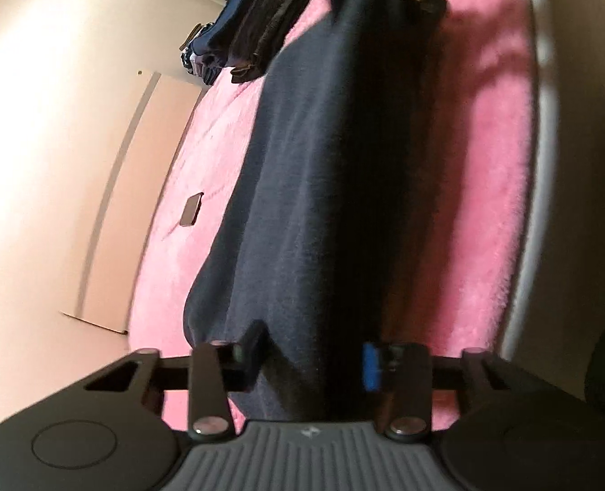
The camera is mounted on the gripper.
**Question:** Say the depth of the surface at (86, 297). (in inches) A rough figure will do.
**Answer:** 62 inches, roughly.

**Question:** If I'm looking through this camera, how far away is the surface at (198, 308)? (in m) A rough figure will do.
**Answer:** Roughly 0.27 meters from the viewpoint.

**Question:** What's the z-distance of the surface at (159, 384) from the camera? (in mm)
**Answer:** That's 83 millimeters.

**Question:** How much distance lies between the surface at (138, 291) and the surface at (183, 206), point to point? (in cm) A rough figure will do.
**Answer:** It comes to 90 centimeters.

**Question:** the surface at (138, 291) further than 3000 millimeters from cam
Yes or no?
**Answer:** No.

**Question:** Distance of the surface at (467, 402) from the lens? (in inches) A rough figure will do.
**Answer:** Close to 3 inches.

